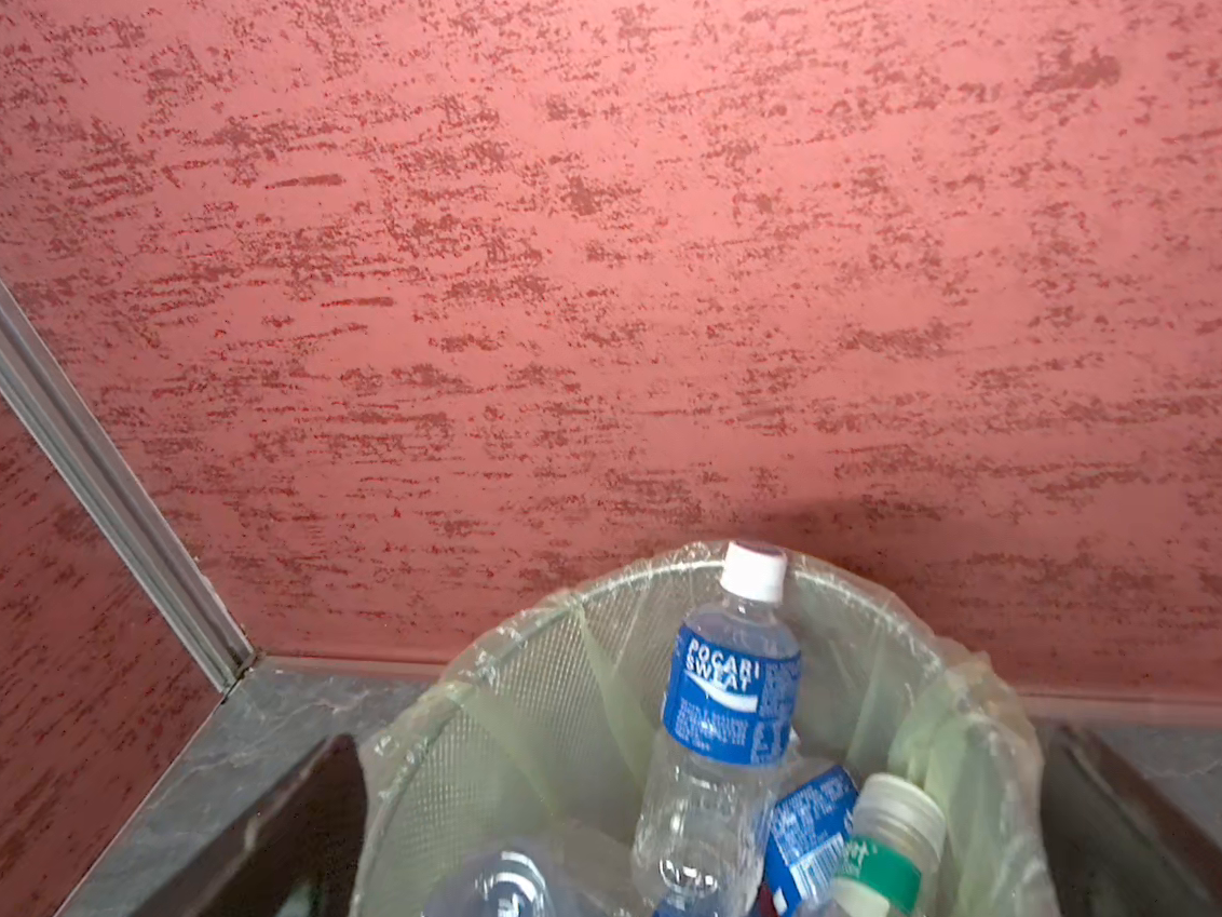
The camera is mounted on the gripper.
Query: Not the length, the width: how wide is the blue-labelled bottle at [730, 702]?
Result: That'd be about 60 mm.
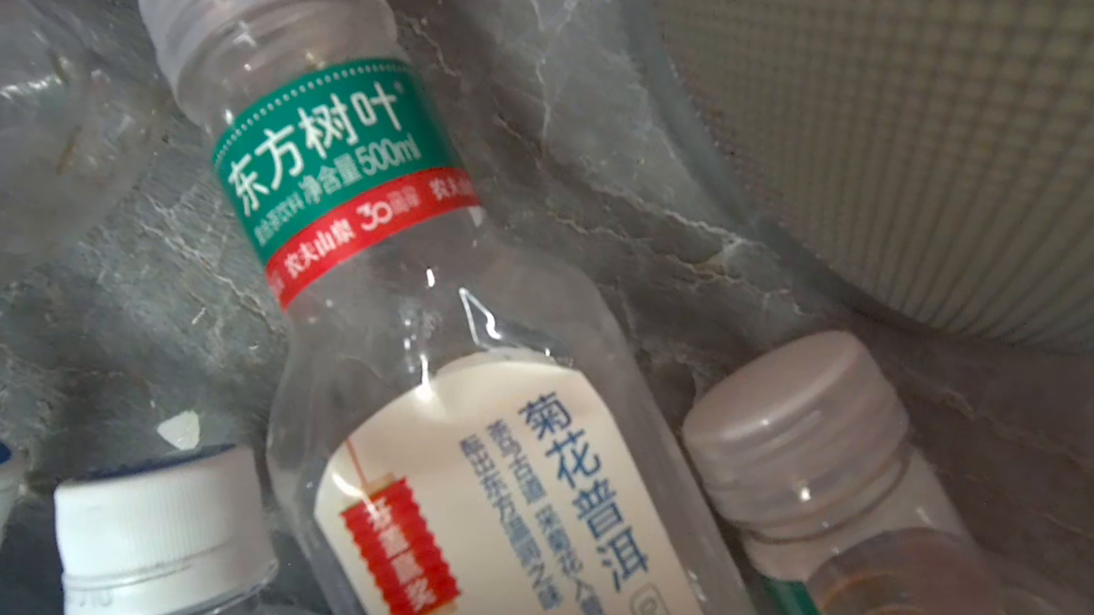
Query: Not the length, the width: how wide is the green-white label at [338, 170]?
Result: That'd be about 36 mm.
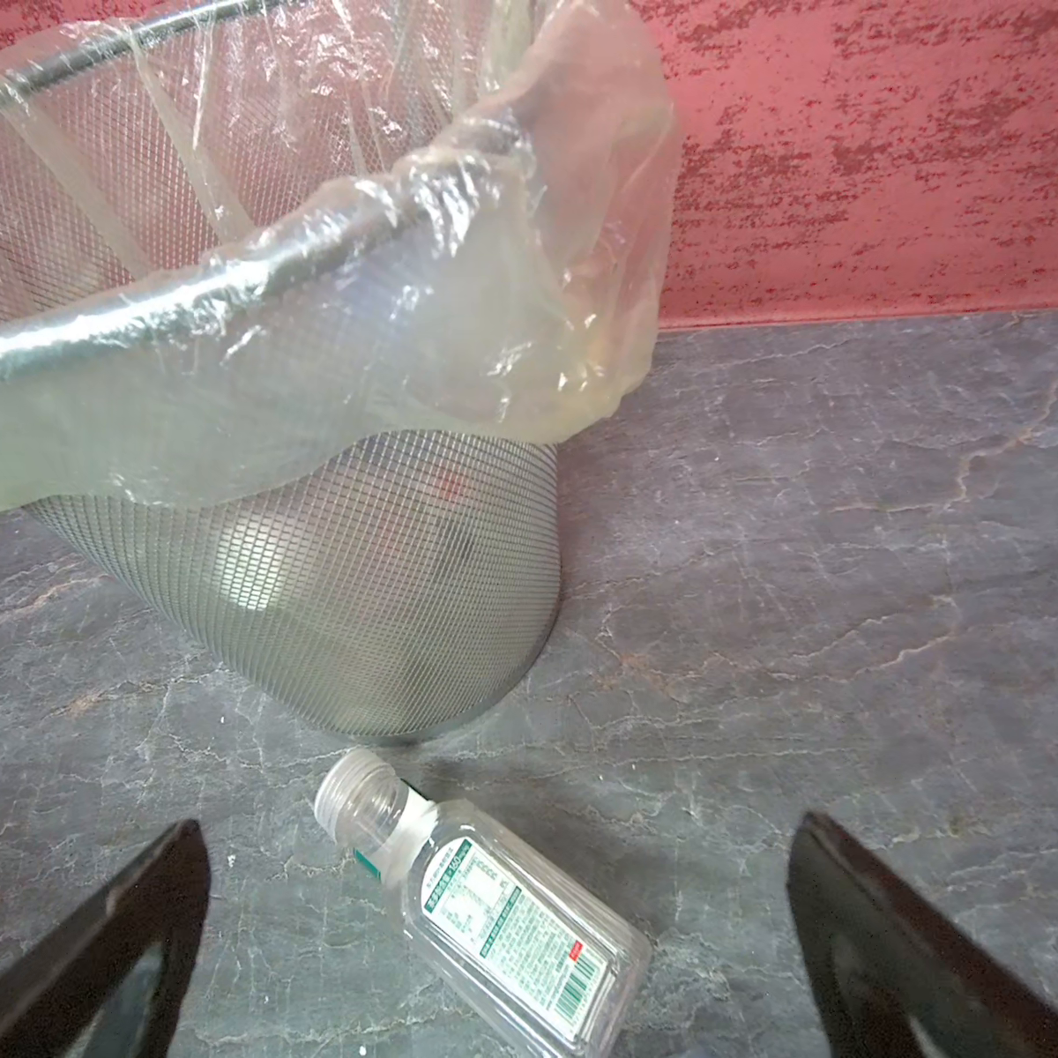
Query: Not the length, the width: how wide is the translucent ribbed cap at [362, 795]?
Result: That'd be about 41 mm.
